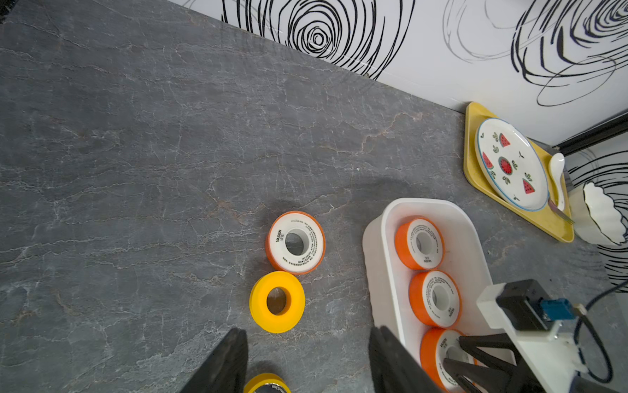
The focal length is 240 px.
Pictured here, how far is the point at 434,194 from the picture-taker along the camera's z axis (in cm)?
43.1

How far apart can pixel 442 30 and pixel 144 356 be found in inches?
23.82

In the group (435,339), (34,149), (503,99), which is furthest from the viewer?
(503,99)

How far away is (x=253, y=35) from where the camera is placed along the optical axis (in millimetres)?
397

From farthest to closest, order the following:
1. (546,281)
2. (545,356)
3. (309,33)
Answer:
1. (546,281)
2. (309,33)
3. (545,356)

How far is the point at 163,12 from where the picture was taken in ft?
1.14

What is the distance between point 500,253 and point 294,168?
40.9cm

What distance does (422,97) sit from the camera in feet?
1.79

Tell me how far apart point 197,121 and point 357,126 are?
0.826 feet

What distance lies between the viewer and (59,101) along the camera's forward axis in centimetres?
25.7

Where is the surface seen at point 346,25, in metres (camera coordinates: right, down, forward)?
(0.055, -0.276, 0.419)

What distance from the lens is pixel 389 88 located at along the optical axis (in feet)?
1.59

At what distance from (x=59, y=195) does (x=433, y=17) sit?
0.57 meters

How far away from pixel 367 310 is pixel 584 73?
25.57 inches

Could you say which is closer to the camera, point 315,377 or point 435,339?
point 315,377

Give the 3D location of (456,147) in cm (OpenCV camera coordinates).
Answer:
(29.3, -9.4, 50.2)

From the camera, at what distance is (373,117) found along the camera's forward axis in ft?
1.44

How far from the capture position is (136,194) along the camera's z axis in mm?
255

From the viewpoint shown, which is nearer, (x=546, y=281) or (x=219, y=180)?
(x=219, y=180)

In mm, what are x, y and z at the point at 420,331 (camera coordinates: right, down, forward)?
(144, 173, 323)

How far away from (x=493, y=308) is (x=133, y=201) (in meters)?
0.38

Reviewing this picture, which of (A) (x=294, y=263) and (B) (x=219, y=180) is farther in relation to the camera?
(B) (x=219, y=180)

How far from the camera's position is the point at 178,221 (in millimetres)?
261
